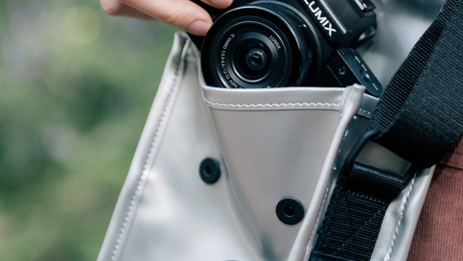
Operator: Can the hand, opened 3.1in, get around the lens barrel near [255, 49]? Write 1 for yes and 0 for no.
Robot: 1
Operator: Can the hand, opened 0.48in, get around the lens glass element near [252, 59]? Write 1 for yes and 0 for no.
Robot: 0
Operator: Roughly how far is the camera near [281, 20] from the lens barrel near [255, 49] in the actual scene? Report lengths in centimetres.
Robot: 2.2
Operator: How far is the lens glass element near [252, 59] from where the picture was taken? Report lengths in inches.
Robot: 12.6
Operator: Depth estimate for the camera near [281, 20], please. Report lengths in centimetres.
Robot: 30.8
